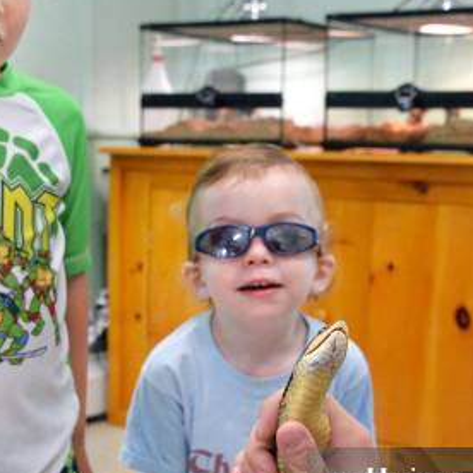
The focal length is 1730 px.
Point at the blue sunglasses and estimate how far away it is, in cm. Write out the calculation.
Location: (245, 233)
Endpoints: (194, 242), (317, 235)
Apparent size = √((317 - 194)² + (242 - 235)²) = 123 px
Real size ≈ 13.9 cm
Distance from the camera = focal length · real size / apparent size = 1730 · 13.9 / 123 = 195.5 cm
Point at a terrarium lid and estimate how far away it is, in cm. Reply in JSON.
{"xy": [444, 19], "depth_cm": 322.6}
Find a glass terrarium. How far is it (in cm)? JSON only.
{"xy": [431, 79], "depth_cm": 348.8}
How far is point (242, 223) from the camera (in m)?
1.962
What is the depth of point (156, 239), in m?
3.531
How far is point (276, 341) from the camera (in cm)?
196.6
